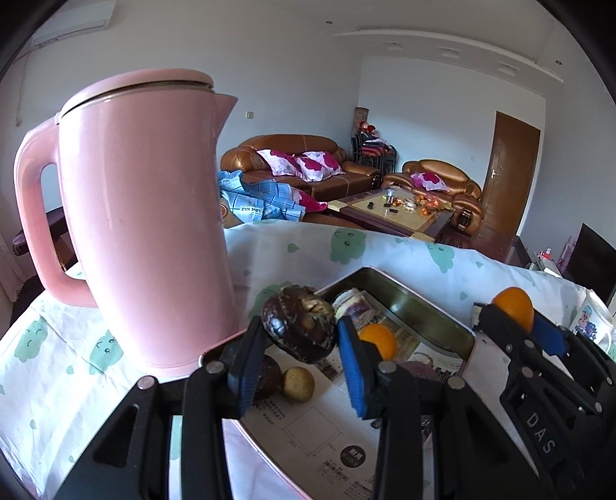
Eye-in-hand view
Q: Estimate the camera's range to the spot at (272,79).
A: 2258 mm
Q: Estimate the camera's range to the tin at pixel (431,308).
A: 208 mm
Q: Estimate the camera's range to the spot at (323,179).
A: 2481 mm
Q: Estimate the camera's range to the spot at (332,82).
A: 2967 mm
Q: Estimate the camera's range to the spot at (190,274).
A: 156 mm
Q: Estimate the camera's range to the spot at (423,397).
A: 62 mm
